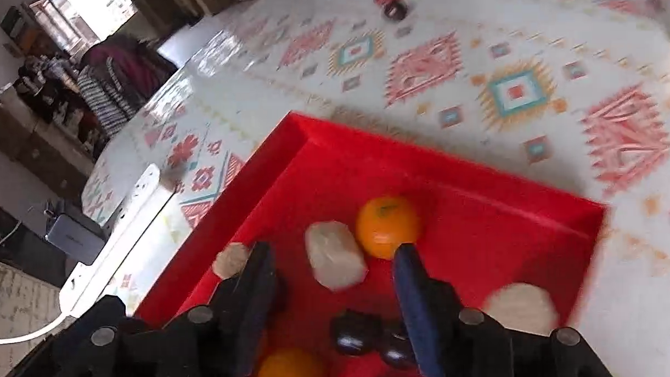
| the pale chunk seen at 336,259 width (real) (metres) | 0.028 |
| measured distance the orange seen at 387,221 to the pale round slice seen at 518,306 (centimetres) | 7.9 |
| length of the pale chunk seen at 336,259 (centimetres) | 4.0 |
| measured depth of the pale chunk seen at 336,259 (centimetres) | 17.5 |
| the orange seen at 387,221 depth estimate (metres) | 0.169 |
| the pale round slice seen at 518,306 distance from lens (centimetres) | 11.2 |
